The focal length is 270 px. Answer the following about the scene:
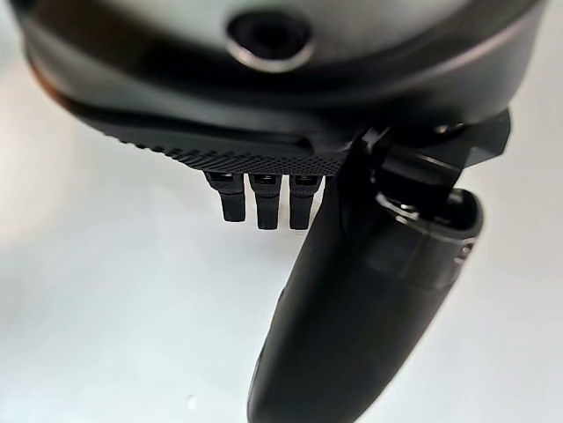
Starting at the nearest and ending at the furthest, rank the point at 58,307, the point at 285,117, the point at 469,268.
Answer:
the point at 285,117, the point at 469,268, the point at 58,307

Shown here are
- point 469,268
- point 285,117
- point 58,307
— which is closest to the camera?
point 285,117

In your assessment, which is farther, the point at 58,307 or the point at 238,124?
the point at 58,307

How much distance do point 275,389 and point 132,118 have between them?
8.6cm

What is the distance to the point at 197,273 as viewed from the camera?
0.246 meters

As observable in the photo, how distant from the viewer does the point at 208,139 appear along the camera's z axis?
6.7cm

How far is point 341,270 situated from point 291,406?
0.050m

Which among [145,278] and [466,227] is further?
[145,278]

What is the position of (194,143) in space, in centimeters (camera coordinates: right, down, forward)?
(-2.6, -2.0, 6.9)

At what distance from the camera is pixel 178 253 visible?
24.9 cm

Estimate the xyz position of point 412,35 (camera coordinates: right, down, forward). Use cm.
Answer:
(1.9, -3.0, 4.4)

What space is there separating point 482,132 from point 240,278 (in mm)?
210

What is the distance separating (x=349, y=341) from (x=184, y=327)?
8.79 inches

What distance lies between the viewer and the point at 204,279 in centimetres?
24.5

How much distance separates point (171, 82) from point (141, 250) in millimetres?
244

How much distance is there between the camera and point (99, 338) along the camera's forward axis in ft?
0.856

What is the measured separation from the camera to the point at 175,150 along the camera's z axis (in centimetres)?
7.5

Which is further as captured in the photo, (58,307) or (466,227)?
(58,307)

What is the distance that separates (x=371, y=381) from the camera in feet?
0.251

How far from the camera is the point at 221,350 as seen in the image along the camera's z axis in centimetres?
24.2

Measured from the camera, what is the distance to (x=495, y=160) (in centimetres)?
20.0

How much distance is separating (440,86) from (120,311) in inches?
12.26

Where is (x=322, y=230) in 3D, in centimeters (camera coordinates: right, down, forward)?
(0.7, 0.2, 6.8)
